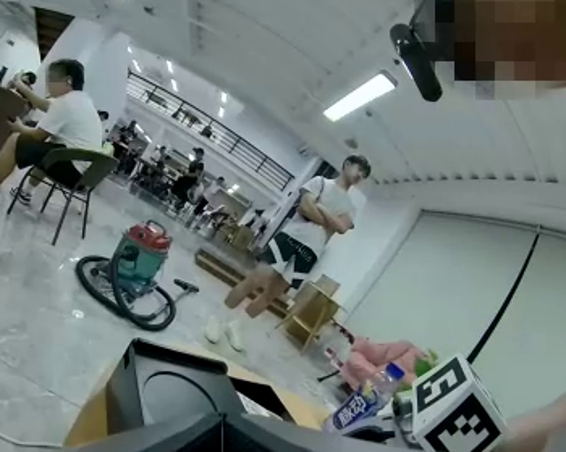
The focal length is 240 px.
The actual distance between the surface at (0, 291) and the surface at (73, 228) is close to 122 cm.
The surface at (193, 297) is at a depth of 195 cm.
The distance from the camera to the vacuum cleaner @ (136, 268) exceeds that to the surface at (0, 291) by 72 cm.
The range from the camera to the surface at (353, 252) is 408 cm.
